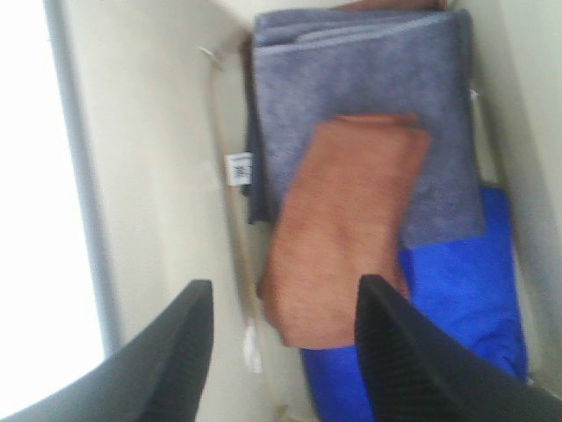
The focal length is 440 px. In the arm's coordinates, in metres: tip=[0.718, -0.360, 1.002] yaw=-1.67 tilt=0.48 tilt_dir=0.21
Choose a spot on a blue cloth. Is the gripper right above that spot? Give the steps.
Blue cloth: pixel (464, 289)
Spot straight below the gripper: (315, 264)
Gap right in the picture ≈ 0.114 m
Gap up in the picture ≈ -0.021 m
Picture right, in the arm's axes = (cos(yaw), sin(yaw)) = (cos(-1.67), sin(-1.67)) = (-0.099, -0.995)
Picture up, in the arm's axes = (-sin(yaw), cos(yaw)) = (0.995, -0.099)
Move = gap right × picture right + gap up × picture up = 0.114 × (-0.099, -0.995) + (-0.021) × (0.995, -0.099) = (-0.032, -0.111) m
New position = tip + move = (0.718, -0.360) + (-0.032, -0.111) = (0.686, -0.471) m
Distance to move = √((-0.032)² + (-0.111)²) = 0.116 m
Lined up (within 0.02 m)? 0.116 ≥ 0.02, so no
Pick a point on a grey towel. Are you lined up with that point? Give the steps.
Grey towel: pixel (351, 69)
Spot straight below the gripper: (315, 264)
Gap right in the picture ≈ 0.027 m
Gap up in the picture ≈ 0.153 m
Picture right, in the arm's axes = (cos(yaw), sin(yaw)) = (cos(-1.67), sin(-1.67)) = (-0.099, -0.995)
Picture up, in the arm's axes = (-sin(yaw), cos(yaw)) = (0.995, -0.099)
Move = gap right × picture right + gap up × picture up = 0.027 × (-0.099, -0.995) + 0.153 × (0.995, -0.099) = (0.150, -0.042) m
New position = tip + move = (0.718, -0.360) + (0.150, -0.042) = (0.868, -0.402) m
Distance to move = √(0.150² + (-0.042)²) = 0.156 m
Lined up (within 0.02 m)? 0.156 ≥ 0.02, so no
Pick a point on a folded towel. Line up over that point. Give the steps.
Folded towel: pixel (346, 212)
Spot straight below the gripper: (315, 264)
Gap right in the picture ≈ 0.021 m
Gap up in the picture ≈ 0.037 m
Picture right, in the arm's axes = (cos(yaw), sin(yaw)) = (cos(-1.67), sin(-1.67)) = (-0.099, -0.995)
Picture up, in the arm's axes = (-sin(yaw), cos(yaw)) = (0.995, -0.099)
Move = gap right × picture right + gap up × picture up = 0.021 × (-0.099, -0.995) + 0.037 × (0.995, -0.099) = (0.035, -0.025) m
New position = tip + move = (0.718, -0.360) + (0.035, -0.025) = (0.753, -0.385) m
Distance to move = √(0.035² + (-0.025)²) = 0.043 m
Lined up before moving (within 0.02 m)? 0.043 ≥ 0.02, so no
